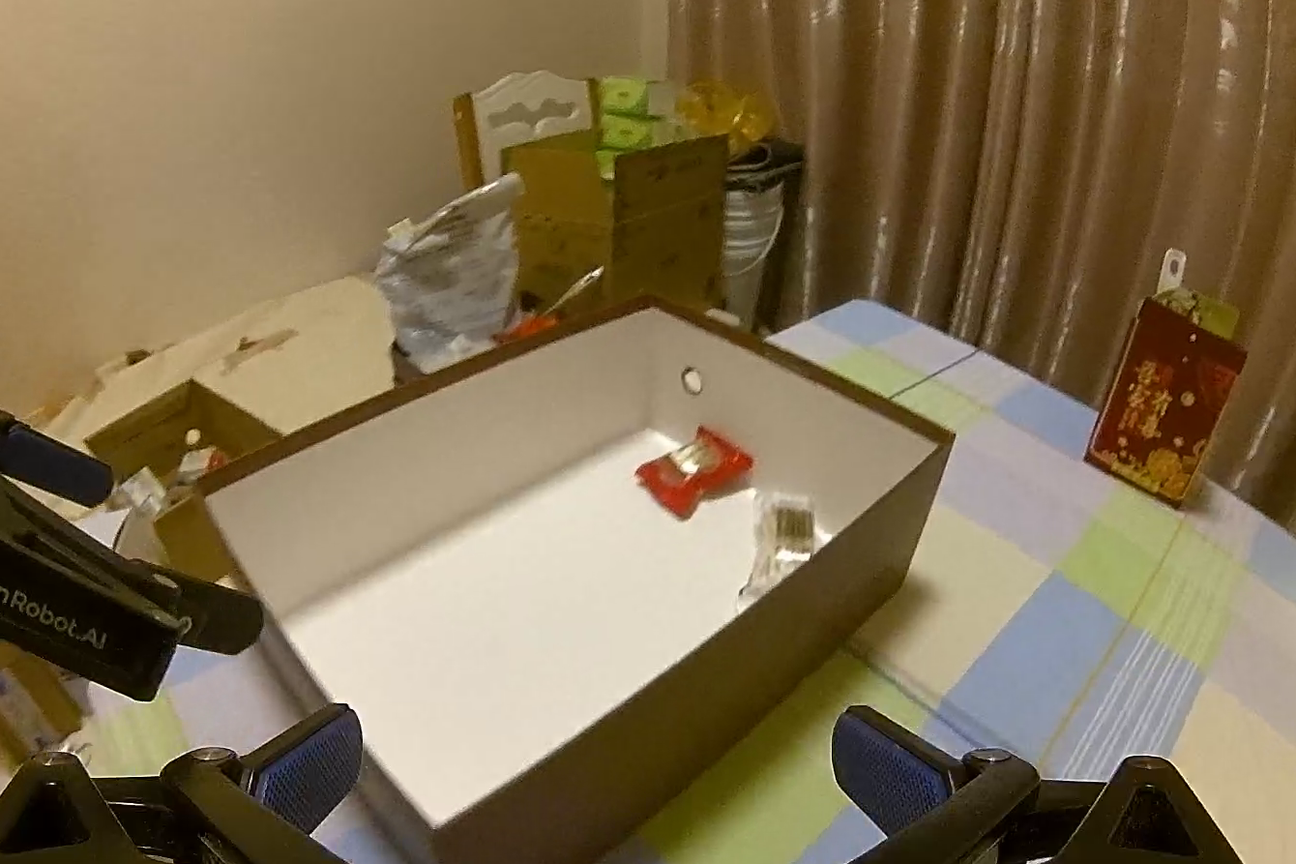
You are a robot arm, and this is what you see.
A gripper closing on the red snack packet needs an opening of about 4.5 centimetres.
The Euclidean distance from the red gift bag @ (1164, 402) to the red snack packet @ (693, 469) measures 43.0 centimetres.
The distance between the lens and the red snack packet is 51.0 centimetres.
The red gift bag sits 46.8 centimetres from the camera.
